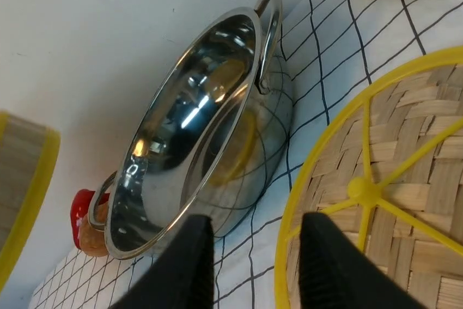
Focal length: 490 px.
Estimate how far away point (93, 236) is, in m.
0.660
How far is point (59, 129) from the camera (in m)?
0.698
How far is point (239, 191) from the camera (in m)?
0.421
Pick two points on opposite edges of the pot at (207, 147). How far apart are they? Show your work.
True span ≈ 22.9 cm
Opposite edges: (142, 253), (280, 26)
Span in the image = √((280 − 142)² + (253 − 26)²) = 266 px
